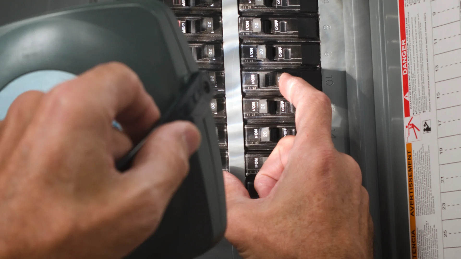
**Question:** Please report the distance between the lens and the surface at (x=275, y=65). Measure in inches.
**Answer:** 17.7 inches.

**Question:** Can you tell if the black circuit breaker switch seen at (x=273, y=78) is closer to the camera than the surface at (x=159, y=16)? Answer yes or no.
**Answer:** No.

**Question:** If I'm looking through this camera, how far away is the surface at (x=44, y=2)? Measure in inches.
**Answer:** 16.4 inches.

**Question:** Tell me the distance between the camera and the surface at (x=271, y=97). Measure in inches.
**Answer:** 17.9 inches.

